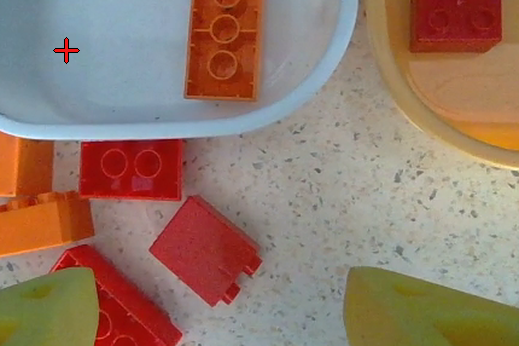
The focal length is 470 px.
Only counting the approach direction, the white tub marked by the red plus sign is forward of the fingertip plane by 0.165 meters.
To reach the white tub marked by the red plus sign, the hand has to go left.
